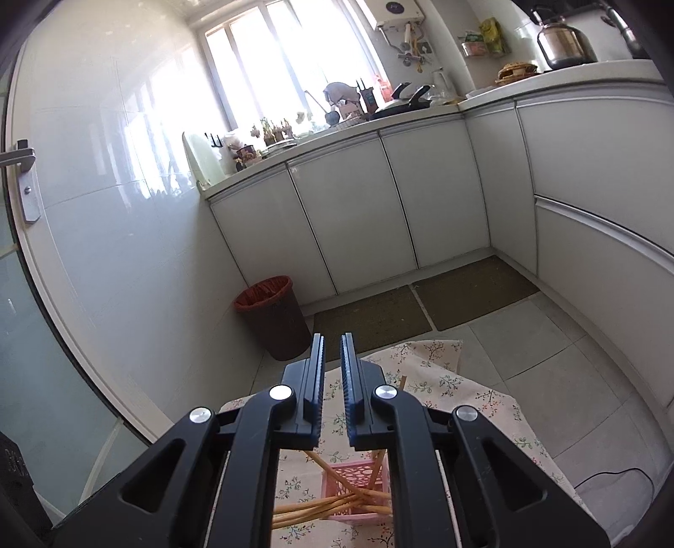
Find the distance between the point at (465, 355) and the point at (380, 402). (Unit: inches) Answer in a sentence. -> The distance is about 31.7 inches.
Can you tell if the point at (329, 203) is closer to the camera than the point at (465, 355)? -> no
In terms of depth, which comes first from the camera: the point at (391, 445) or the point at (322, 265)? Tell me briefly. -> The point at (391, 445), it seems.
Depth to the point at (522, 228), please. (Unit: inches) Tell me briefly. -> Maybe 30.5 inches.
